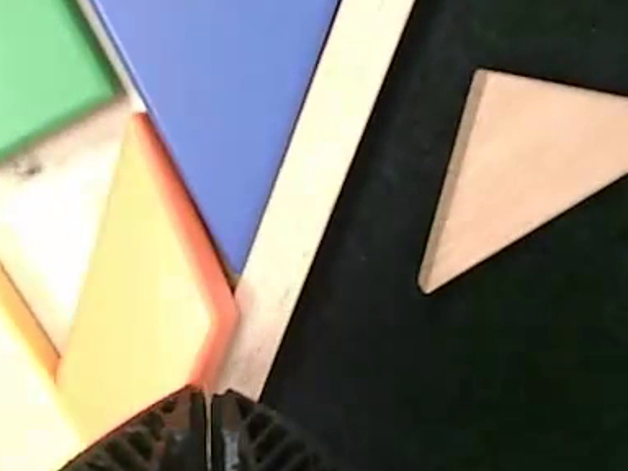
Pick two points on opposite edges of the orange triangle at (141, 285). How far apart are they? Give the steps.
Real size: about 2.7 cm
Edge pixels: (86, 270), (234, 312)
Size in the image = sqrt((234 - 86)^2 + (312 - 270)^2) = 154 px
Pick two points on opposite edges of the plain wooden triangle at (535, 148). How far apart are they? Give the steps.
Real size: about 2.5 cm
Edge pixels: (488, 70), (570, 206)
Size in the image = sqrt((570 - 488)^2 + (206 - 70)^2) = 159 px
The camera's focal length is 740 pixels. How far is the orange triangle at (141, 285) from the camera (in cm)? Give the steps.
Distance = focal length * real size / size in the image = 740 * 2.7 / 154 = 13.0 cm
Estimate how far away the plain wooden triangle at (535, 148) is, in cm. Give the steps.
Distance = focal length * real size / size in the image = 740 * 2.5 / 159 = 11.6 cm
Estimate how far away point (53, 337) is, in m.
0.134
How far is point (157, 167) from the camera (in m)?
0.118
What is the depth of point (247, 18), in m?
0.112
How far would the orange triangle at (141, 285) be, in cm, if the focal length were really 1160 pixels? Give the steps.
Distance = focal length * real size / size in the image = 1160 * 2.7 / 154 = 20.3 cm
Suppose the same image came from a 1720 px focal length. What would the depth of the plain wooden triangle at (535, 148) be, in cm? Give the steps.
Distance = focal length * real size / size in the image = 1720 * 2.5 / 159 = 27.0 cm
